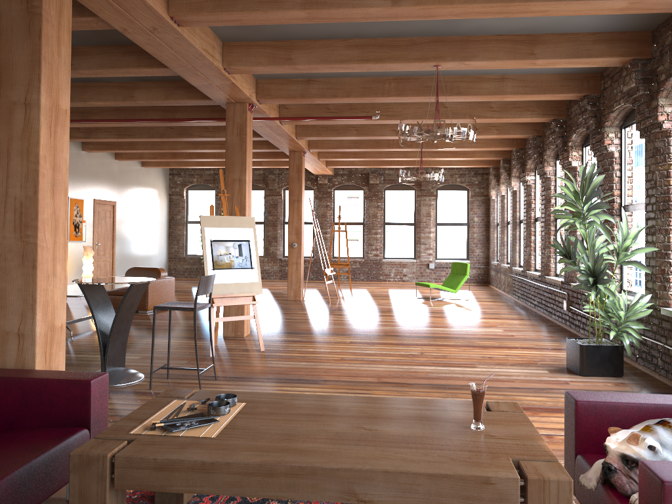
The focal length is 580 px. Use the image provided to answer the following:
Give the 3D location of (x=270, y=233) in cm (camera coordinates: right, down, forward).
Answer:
(-191, 26, 1700)

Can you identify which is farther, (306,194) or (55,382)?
(306,194)

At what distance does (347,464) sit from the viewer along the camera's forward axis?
2.01 metres

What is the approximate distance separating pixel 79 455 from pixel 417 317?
7.88 meters

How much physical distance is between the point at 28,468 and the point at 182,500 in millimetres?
726

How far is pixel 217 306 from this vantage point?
703 centimetres

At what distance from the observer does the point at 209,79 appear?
21.3ft

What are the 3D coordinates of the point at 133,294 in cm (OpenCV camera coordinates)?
(-184, 63, 528)

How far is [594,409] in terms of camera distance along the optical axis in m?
2.66

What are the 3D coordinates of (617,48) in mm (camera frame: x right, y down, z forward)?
(2785, -1741, 5744)

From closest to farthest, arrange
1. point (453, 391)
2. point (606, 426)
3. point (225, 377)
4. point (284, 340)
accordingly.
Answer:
point (606, 426)
point (453, 391)
point (225, 377)
point (284, 340)

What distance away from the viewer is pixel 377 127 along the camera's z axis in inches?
409

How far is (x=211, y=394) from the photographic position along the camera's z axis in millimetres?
2869

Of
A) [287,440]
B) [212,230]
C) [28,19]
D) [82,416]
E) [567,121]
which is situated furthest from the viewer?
[567,121]

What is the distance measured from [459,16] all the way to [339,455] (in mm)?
3754

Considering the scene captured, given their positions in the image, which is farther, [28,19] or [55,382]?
[28,19]

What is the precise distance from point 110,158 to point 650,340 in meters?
12.0

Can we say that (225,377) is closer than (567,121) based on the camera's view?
Yes

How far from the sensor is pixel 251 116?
787 cm

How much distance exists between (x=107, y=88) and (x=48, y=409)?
5.86m

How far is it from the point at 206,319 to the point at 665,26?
7149 millimetres

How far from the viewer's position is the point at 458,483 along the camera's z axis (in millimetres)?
1942

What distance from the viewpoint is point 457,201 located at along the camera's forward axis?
16.6 meters
